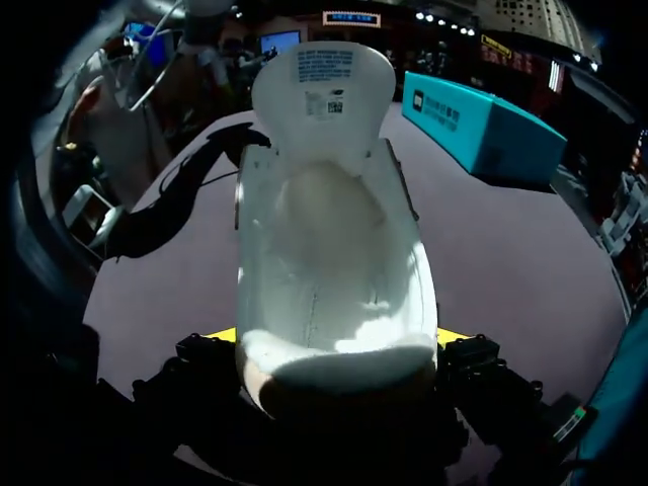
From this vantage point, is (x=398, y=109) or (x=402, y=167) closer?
(x=402, y=167)

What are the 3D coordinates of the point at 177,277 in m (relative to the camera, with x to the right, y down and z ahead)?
(-0.171, 0.031, 0.179)

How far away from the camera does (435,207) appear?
0.243 meters

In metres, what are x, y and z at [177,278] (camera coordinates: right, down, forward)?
(-0.171, 0.032, 0.178)

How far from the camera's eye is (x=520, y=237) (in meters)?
0.211

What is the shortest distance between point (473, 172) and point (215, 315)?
16.28 inches

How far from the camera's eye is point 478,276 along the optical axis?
0.584ft

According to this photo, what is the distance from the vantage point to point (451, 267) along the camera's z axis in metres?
0.186

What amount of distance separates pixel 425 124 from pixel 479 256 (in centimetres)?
37.5

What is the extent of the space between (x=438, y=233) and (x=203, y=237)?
26.9 centimetres

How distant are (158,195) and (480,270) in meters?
0.517

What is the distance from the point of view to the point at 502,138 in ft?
0.782

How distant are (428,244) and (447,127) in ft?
0.971

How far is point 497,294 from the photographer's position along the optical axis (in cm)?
16.4

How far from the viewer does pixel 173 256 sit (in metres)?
0.197

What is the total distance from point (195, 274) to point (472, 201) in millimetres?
354

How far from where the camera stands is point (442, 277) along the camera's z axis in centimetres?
17.9

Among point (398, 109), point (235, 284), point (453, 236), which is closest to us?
point (235, 284)

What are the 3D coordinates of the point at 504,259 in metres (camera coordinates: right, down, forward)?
(0.189, 0.012, 0.189)

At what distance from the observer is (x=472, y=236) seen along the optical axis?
0.696 feet

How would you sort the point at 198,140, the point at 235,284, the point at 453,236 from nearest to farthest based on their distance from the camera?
1. the point at 235,284
2. the point at 453,236
3. the point at 198,140

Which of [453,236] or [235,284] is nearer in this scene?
[235,284]
